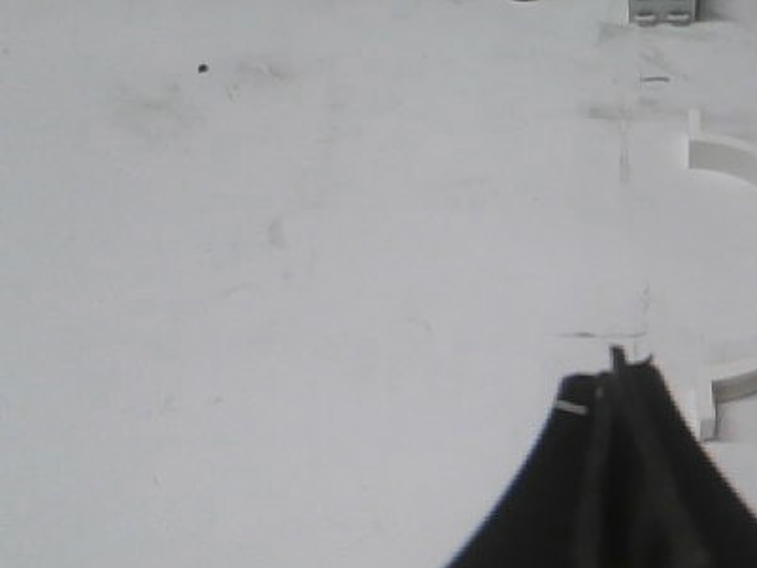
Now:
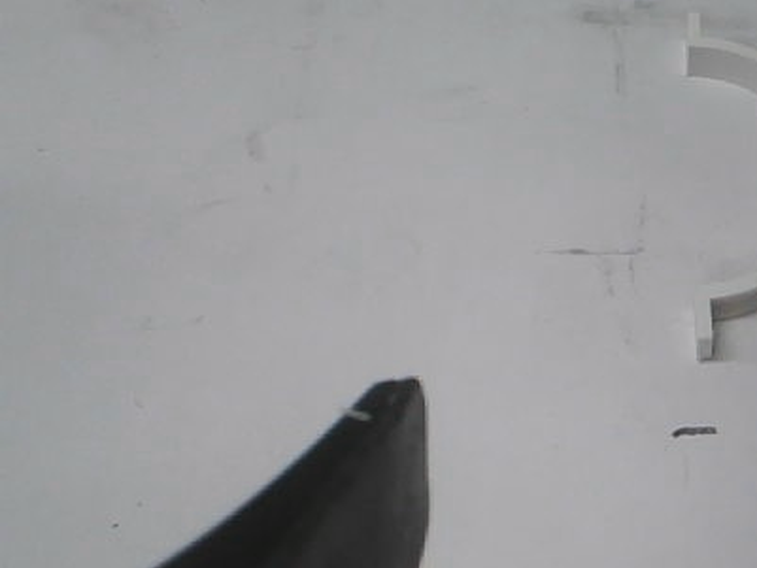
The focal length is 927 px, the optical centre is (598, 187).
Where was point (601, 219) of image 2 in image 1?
[606, 304]
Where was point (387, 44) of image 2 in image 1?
[405, 138]
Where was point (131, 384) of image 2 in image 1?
[150, 463]
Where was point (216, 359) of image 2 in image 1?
[233, 439]
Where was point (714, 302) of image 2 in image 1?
[715, 384]
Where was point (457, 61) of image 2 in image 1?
[471, 154]
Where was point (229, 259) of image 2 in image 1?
[248, 342]
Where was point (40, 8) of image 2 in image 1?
[78, 105]
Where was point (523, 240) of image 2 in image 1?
[532, 324]
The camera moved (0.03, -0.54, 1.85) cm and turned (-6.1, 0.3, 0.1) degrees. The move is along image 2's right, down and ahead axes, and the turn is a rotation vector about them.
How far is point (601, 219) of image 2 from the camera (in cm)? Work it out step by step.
In image 1: (606, 304)
Lens distortion: small
With the camera's turn undone = (606, 304) rotated by (6.1, -0.3, -0.1) degrees = (601, 205)
Shift in y = 205 - 219 = -14 px
Pixels from centre = 205 - 187 = 18 px
Depth = (focal length * move down - pixels from centre * move ahead) / shift = (927 * (-0.54) - 18 * 1.85) / (-14) = (-500.58 - 33.3) / (-14) = -533.88 / (-14) = 38.1 cm
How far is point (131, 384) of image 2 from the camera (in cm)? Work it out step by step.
In image 1: (150, 463)
Lens distortion: small
With the camera's turn undone = (150, 463) rotated by (6.1, -0.3, -0.1) degrees = (156, 360)
Shift in x = 156 - 131 = 25 px
Pixels from centre = 156 - 598 = -442 px
Depth = (focal length * move right - pixels from centre * move ahead) / shift = (927 * 0.03 - (-442) * 1.85) / 25 = (27.81 - (-817.7)) / 25 = 845.51 / 25 = 33.8 cm
